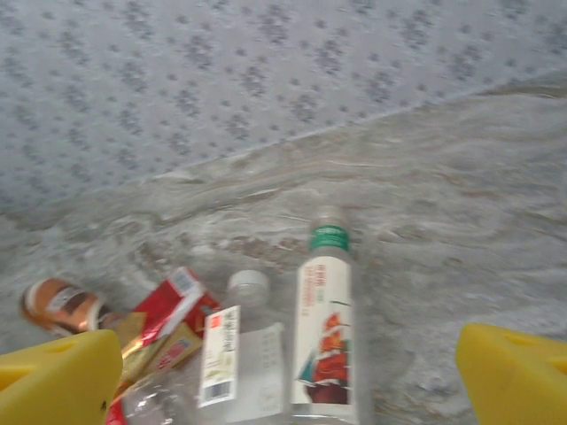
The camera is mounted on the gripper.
[request] Determine how far the end effector tips are from the white label @ [217, 389]. Answer in cm. A rough figure will do.
[reply] 21 centimeters
[request] Does aligning the hand with the ship-labelled bottle @ [323, 389] involve moving right? Reply YES or NO.
[reply] YES
[request] in gripper frame, up/down to the ship-labelled bottle @ [323, 389], in cm? A rough figure will do.
[reply] 13 centimeters down
[request] What's the depth to the ship-labelled bottle @ [323, 389], in cm? A rough figure will do.
[reply] 22 centimeters
